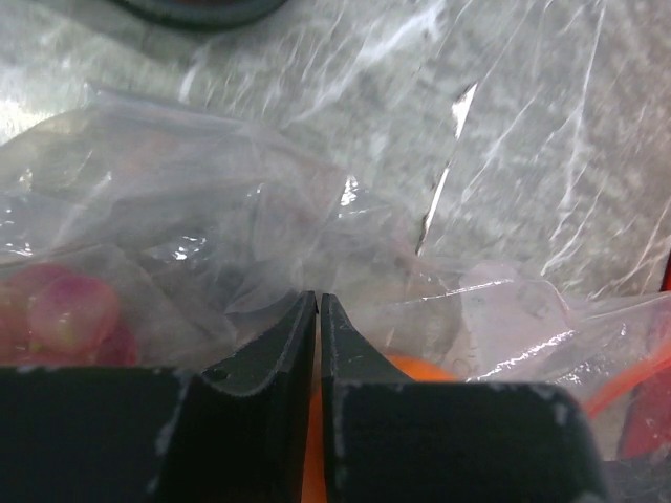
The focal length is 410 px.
* **pixel (89,100) → pixel (286,34) length (centimetres):** 7
* **closer one (pixel (89,100), pixel (286,34)):** pixel (89,100)
* **greater camera distance (pixel (618,304), pixel (381,169)):** pixel (618,304)
* **range to pixel (69,270) (centimetres):** 12
* **pixel (172,131) z-depth (centimetres):** 12
* **camera depth of pixel (78,116) (centimetres):** 11
